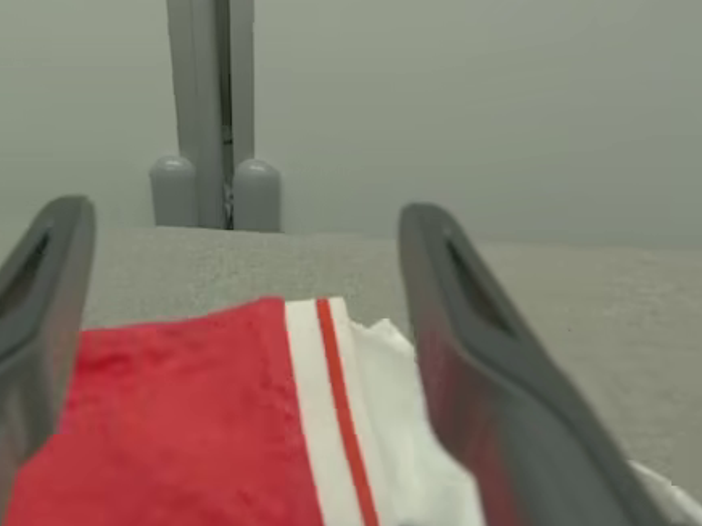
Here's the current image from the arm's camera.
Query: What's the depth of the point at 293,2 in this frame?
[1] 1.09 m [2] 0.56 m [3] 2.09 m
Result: [2] 0.56 m
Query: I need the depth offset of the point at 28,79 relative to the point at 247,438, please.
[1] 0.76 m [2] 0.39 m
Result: [2] 0.39 m
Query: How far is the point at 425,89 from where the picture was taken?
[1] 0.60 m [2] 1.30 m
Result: [1] 0.60 m
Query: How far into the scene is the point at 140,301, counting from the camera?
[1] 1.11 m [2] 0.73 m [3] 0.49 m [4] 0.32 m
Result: [4] 0.32 m
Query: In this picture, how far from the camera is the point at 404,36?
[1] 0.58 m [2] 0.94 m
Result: [1] 0.58 m
